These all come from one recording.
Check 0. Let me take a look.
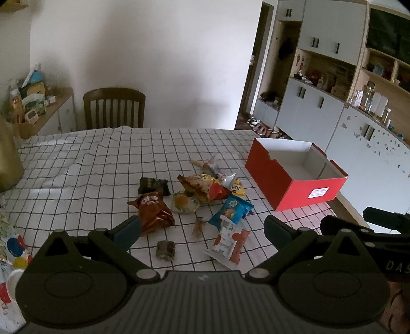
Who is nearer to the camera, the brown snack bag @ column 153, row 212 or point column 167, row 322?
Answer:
point column 167, row 322
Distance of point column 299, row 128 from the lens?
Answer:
90 in
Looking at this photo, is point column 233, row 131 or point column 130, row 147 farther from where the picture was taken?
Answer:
point column 233, row 131
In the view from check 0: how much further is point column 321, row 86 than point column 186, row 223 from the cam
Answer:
66 in
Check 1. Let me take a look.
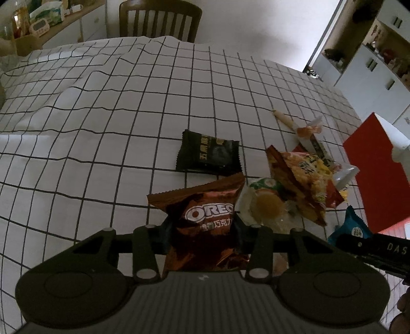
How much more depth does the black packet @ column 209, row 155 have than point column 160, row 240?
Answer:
4 in
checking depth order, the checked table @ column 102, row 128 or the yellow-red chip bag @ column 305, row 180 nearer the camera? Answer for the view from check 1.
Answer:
the yellow-red chip bag
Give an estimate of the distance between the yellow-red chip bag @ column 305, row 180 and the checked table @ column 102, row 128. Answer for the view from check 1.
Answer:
10 in
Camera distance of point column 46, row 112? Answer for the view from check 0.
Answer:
28 in
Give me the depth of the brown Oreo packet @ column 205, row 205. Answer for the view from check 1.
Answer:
5 in
